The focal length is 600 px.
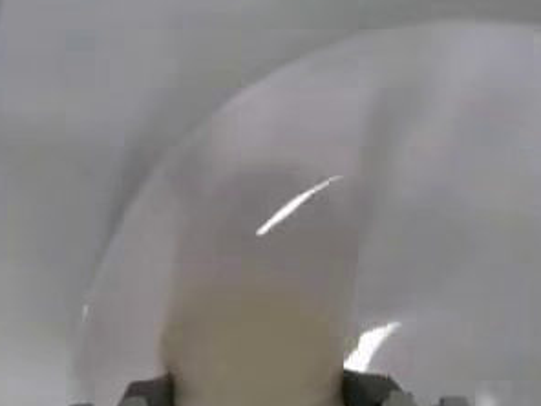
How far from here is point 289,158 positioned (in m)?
0.259

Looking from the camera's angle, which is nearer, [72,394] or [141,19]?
[72,394]

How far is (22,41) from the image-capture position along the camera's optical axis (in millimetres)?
284

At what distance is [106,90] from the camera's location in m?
0.280

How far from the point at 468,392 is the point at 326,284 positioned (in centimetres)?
7.7

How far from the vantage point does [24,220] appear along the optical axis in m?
0.276

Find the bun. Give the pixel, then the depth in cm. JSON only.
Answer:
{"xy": [254, 353], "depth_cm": 22.5}

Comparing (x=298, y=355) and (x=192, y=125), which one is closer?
(x=298, y=355)

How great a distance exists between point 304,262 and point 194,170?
0.062 meters

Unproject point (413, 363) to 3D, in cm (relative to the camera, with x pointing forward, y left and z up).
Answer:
(26.0, -6.2, -7.0)

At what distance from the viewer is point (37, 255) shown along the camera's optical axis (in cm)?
27.5

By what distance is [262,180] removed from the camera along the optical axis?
0.259 metres

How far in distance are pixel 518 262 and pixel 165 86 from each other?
0.174m

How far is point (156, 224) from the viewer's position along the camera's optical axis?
9.90 inches

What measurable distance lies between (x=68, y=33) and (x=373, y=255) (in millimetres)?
173

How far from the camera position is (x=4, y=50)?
28.4 cm

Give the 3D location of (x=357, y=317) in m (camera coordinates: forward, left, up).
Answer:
(0.262, -0.038, -0.050)

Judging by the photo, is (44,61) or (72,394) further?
(44,61)
